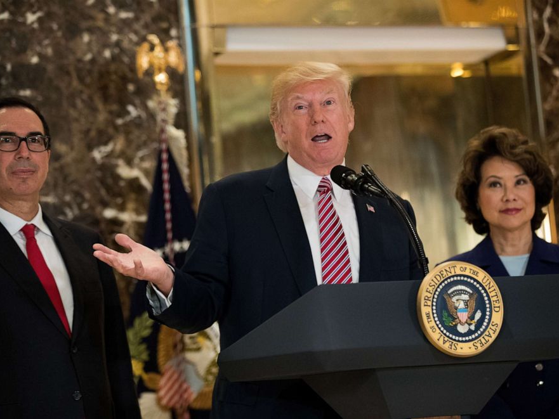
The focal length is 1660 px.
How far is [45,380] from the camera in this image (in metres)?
5.41

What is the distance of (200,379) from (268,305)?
392 cm

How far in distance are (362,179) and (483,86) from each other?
7214 millimetres

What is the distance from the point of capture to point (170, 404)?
8466mm

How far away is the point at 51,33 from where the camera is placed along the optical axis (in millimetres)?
9486

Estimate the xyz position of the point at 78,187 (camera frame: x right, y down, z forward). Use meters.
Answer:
(-1.13, -0.12, 9.34)

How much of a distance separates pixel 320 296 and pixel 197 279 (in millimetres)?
1341

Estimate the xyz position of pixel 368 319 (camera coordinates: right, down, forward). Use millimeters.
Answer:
(185, 229, 3460)

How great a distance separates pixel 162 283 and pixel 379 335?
95cm

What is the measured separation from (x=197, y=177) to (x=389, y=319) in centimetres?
610

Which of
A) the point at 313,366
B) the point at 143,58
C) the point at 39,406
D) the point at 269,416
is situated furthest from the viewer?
the point at 143,58

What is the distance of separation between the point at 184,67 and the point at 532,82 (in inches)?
100

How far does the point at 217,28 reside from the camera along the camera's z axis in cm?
1004

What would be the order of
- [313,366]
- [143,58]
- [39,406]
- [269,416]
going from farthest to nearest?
[143,58] > [39,406] > [269,416] > [313,366]

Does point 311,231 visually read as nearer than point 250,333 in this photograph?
No

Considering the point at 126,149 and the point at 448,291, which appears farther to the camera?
the point at 126,149

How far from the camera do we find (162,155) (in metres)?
9.15

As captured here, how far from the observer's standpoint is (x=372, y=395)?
3622mm

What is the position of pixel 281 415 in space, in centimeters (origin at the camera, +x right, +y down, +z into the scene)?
(1, 56, 446)

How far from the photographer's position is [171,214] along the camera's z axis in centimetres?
911

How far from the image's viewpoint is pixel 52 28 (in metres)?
9.49

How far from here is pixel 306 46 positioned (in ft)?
34.1

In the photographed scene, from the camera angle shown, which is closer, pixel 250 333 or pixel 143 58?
pixel 250 333
